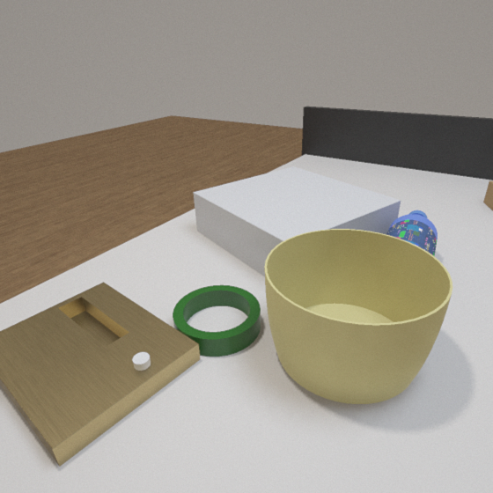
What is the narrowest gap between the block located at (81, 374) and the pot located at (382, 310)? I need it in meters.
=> 0.07 m
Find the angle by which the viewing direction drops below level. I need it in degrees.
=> 28°
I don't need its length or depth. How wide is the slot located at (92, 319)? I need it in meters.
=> 0.03 m
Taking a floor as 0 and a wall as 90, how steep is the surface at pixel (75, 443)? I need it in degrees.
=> 90°
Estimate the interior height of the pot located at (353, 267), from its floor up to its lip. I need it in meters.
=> 0.09 m
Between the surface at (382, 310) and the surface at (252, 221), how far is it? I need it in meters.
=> 0.20 m
